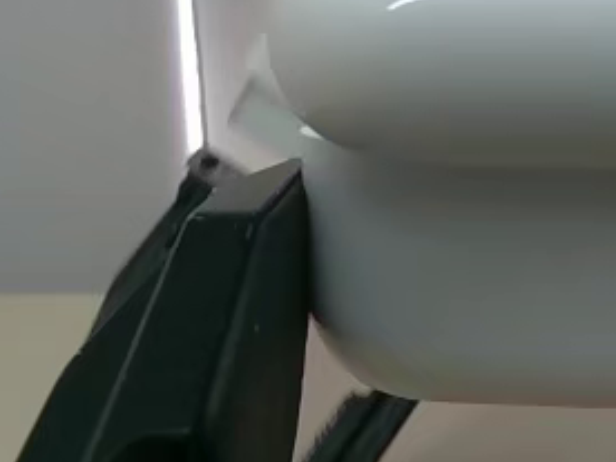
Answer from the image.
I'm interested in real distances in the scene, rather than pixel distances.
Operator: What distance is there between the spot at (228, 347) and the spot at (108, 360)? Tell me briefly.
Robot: About 0.9cm, straight-line.
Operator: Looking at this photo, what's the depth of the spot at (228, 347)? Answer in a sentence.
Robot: It's roughly 6.8cm from the lens.
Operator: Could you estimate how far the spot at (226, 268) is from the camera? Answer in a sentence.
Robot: That's 7.7cm.
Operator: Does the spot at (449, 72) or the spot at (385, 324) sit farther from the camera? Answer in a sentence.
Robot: It would be the spot at (385, 324).
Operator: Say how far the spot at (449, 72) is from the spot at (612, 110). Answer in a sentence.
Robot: My estimate is 1.4cm.
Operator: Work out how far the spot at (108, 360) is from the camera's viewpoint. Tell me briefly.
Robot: 6.9cm or so.
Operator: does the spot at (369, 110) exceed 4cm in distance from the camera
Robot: yes
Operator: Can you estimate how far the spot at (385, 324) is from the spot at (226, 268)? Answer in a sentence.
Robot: I get 2.4cm.
